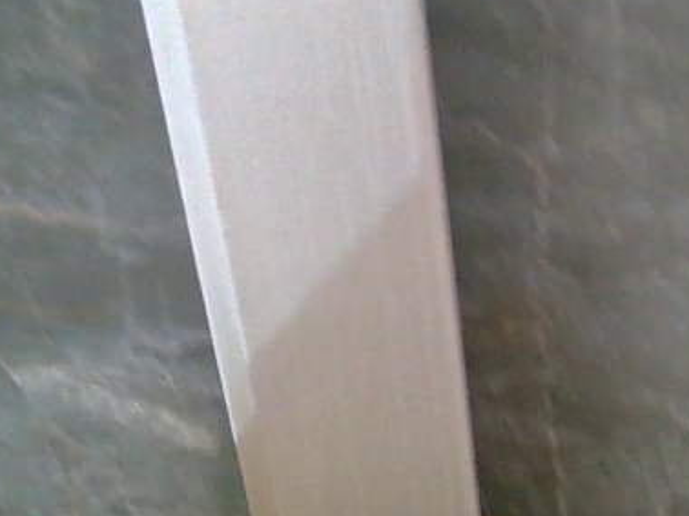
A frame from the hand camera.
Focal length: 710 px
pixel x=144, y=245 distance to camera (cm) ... 9.0
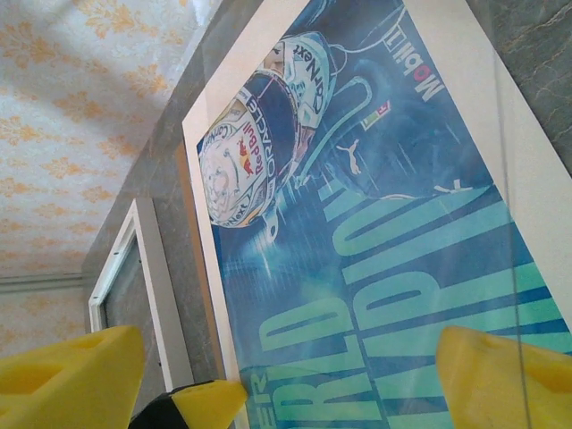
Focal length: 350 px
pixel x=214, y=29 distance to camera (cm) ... 37.5
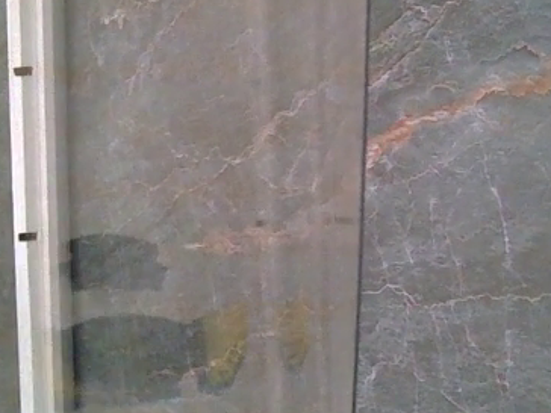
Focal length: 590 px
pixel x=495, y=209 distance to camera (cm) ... 14.9
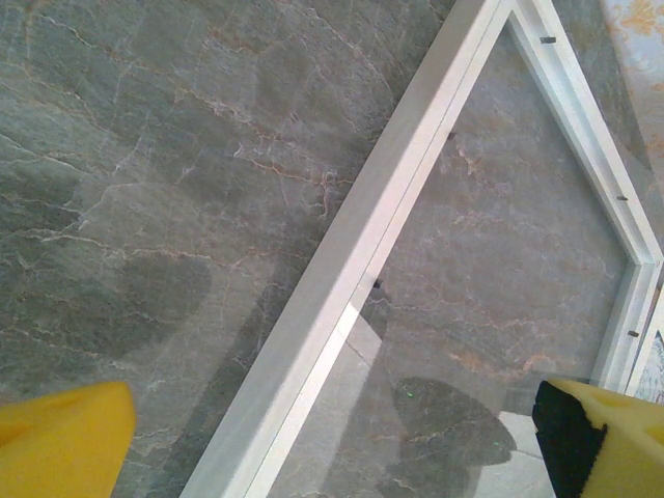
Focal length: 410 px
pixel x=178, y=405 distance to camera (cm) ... 15.5
